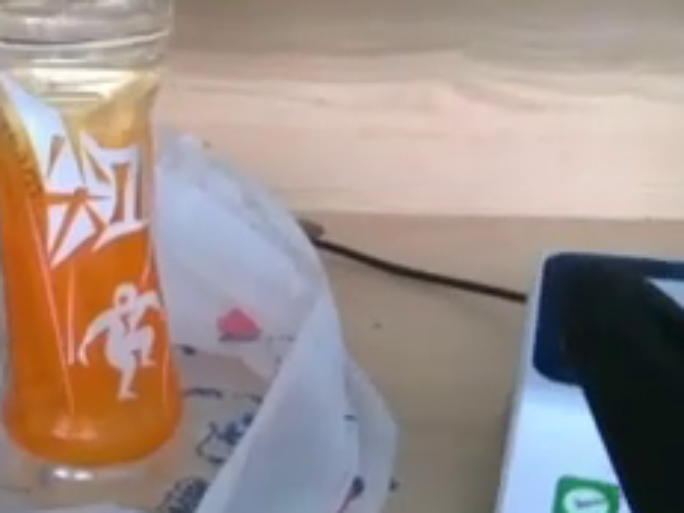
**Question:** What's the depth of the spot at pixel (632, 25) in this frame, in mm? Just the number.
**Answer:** 628

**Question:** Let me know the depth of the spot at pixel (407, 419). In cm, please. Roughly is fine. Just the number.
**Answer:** 41

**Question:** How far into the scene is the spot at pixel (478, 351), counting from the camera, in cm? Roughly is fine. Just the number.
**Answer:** 48

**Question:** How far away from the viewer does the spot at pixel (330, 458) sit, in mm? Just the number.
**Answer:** 338

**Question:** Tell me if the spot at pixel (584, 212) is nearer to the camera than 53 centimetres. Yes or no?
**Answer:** No

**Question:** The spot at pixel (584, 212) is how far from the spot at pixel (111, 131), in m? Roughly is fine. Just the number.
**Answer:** 0.44

